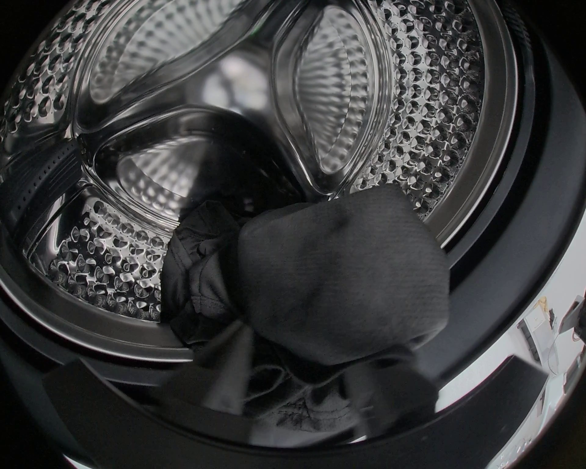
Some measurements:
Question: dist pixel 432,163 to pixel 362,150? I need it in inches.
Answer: 5.2 in

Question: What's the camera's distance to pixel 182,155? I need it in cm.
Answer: 18.2 cm

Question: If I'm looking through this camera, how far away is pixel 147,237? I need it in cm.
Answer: 19.7 cm

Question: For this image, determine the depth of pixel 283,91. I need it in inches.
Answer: 6.0 in

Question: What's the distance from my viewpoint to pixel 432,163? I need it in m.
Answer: 0.175 m

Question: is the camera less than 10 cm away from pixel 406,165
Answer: no

